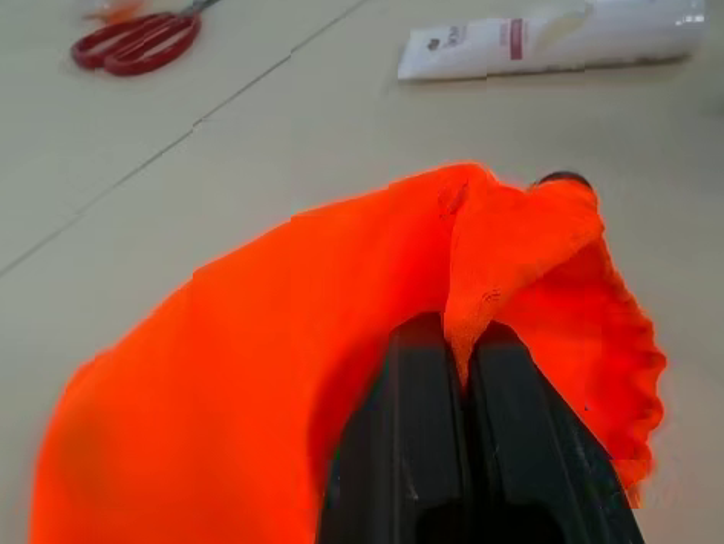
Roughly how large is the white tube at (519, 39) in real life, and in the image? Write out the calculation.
Real size ≈ 15.9 cm
Edge pixels: (405, 52), (705, 20)
Apparent size = √((705 - 405)² + (52 - 20)²) = 302 px
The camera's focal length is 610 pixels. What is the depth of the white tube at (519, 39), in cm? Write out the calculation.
Distance = focal length · real size / apparent size = 610 · 15.9 / 302 = 32.1 cm
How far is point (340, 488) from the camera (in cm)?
6.4
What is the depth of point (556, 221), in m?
0.097
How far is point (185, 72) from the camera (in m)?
0.407
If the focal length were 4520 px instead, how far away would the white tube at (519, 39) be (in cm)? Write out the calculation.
Distance = focal length · real size / apparent size = 4520 · 15.9 / 302 = 238.0 cm
